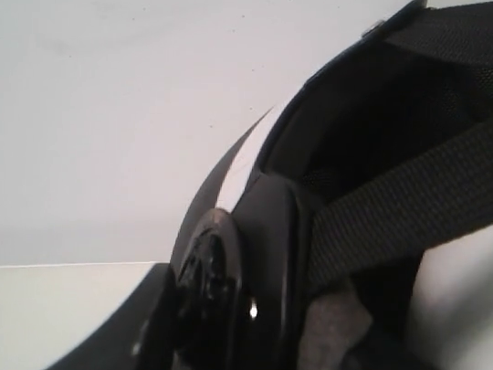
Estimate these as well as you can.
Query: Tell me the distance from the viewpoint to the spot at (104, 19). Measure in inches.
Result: Approximately 22.8 in.
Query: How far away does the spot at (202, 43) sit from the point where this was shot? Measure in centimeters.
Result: Approximately 56.0 cm.
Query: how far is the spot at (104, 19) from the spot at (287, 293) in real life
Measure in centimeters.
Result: Approximately 57.7 cm.
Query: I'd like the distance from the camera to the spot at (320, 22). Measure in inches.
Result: Approximately 20.1 in.
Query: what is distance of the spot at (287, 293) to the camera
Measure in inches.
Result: Approximately 3.5 in.
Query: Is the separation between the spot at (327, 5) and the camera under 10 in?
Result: No.
